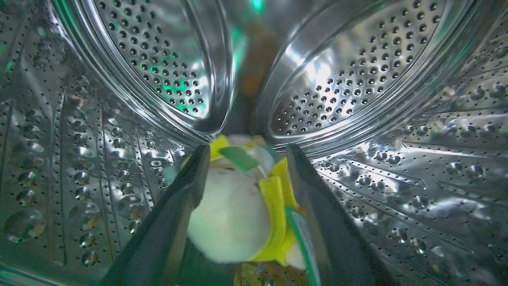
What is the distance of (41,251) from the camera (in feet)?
0.32
